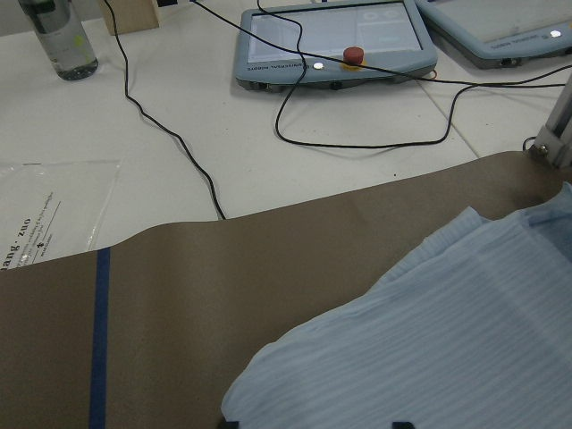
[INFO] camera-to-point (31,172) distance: 54.6 centimeters
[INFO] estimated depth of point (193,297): 29.0 centimeters
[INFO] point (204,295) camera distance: 29.1 centimeters
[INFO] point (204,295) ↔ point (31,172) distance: 39.4 centimeters
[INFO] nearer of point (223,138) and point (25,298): point (25,298)
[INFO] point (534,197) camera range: 32.9 centimeters
